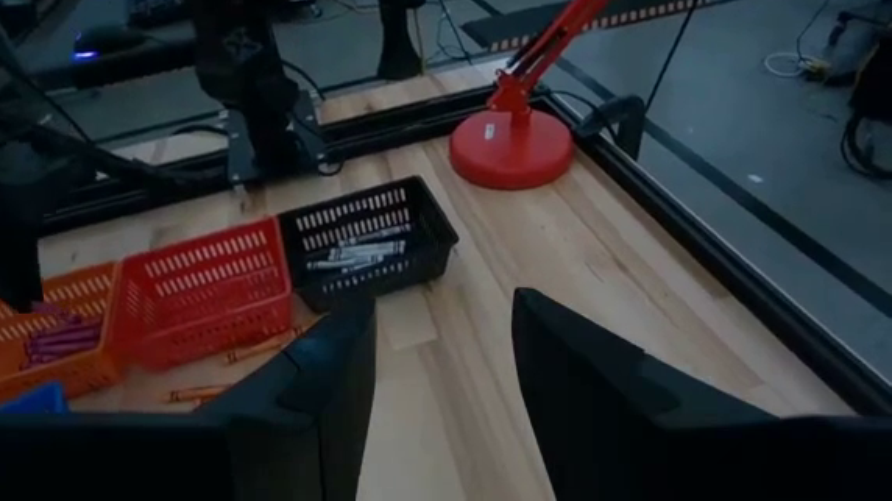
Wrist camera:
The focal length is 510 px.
The black basket at pixel column 398, row 203 sits, compared with the blue basket at pixel column 44, row 400, to the right in the photo.
The answer for where the blue basket at pixel column 44, row 400 is vertically in the image relative to the black basket at pixel column 398, row 203 is down.
